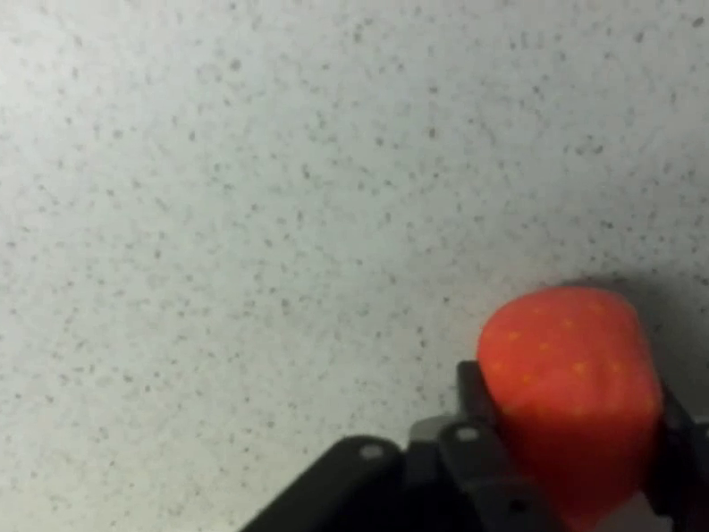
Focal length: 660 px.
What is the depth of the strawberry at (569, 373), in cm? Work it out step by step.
Actual size ≈ 5.4 cm
Endpoints: (539, 290), (619, 506)
Size in pixels = √((619 - 539)² + (506 - 290)²) = 230 px
Depth = focal length × actual size / size in pixels = 660 × 5.4 / 230 = 15.5 cm
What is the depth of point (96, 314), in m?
0.192
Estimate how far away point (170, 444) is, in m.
0.206
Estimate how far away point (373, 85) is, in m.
0.165
